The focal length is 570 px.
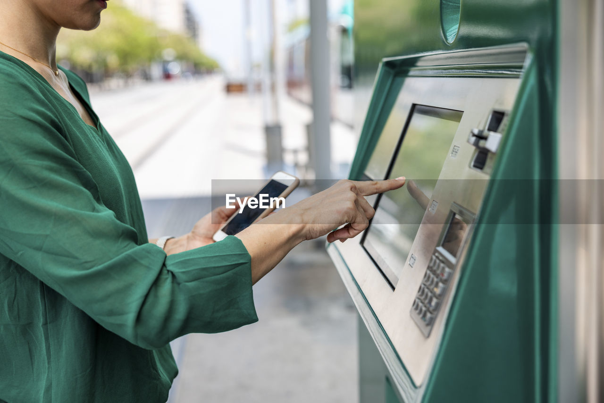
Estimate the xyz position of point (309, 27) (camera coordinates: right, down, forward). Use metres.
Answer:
(0.06, -1.38, 4.53)

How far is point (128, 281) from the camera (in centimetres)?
76

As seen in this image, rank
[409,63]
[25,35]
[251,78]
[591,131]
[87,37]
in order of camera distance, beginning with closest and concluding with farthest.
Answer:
[591,131] → [25,35] → [409,63] → [251,78] → [87,37]

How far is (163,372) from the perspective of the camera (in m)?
1.21

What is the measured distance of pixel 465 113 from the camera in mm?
883

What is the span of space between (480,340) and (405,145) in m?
0.55

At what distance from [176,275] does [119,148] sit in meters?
0.54

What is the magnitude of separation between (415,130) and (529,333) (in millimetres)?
540

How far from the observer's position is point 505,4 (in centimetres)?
75

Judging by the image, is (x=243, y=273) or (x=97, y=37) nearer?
(x=243, y=273)

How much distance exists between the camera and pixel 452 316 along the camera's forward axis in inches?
28.1

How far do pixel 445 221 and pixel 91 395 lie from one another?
0.66m

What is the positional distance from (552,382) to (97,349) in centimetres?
73

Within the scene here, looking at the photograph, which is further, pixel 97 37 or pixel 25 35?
pixel 97 37

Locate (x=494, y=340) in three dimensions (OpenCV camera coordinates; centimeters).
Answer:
(25, 18, 73)

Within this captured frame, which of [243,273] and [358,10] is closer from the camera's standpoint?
[243,273]

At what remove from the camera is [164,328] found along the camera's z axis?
0.78m

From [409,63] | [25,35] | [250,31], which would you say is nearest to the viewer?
[25,35]

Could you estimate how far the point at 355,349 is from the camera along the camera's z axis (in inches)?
122

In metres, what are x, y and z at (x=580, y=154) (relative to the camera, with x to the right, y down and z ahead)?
(0.32, -0.05, 0.65)

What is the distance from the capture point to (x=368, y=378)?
5.14 feet

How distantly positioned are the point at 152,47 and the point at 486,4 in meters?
61.4

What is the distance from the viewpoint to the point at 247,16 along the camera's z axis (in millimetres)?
14398
